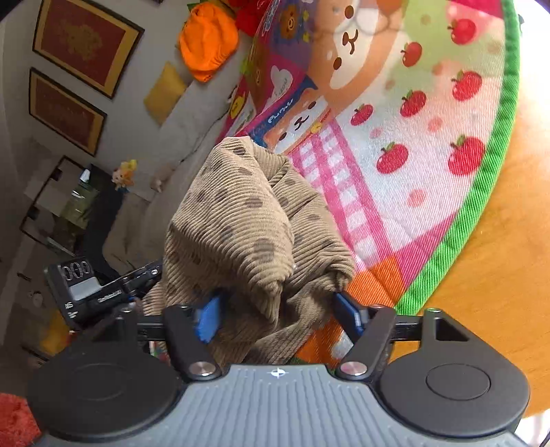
[request] Distance of point 187,35 from the lens? (in mm)
[reply] That's 967 mm.
[request] Let me know how far beyond point 350,72 point 100,260 sits along the viewing direction. (in mm)
[reply] About 1662 mm.
[request] Which sits in front relative to the camera, point 111,329 or point 143,34?
[reply] Point 111,329, I think.
[request] Between point 111,329 and point 143,34, how far is it? (in mm)
[reply] I get 1722 mm.
[request] I want to know how far point 78,301 is from the camera. (in mm)
[reply] Somewhere near 211 mm.
